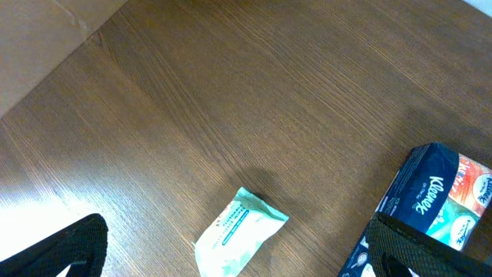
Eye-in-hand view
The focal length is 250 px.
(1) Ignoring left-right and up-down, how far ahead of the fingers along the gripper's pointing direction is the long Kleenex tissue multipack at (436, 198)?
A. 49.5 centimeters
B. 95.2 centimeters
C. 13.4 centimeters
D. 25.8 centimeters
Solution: C
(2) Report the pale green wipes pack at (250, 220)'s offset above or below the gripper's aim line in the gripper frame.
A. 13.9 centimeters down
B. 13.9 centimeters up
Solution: A
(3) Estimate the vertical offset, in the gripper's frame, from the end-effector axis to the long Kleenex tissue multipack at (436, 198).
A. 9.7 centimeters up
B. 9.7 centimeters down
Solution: B
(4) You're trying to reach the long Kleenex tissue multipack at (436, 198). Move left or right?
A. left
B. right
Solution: B
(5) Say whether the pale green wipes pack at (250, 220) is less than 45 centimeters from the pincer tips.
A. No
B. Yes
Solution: B
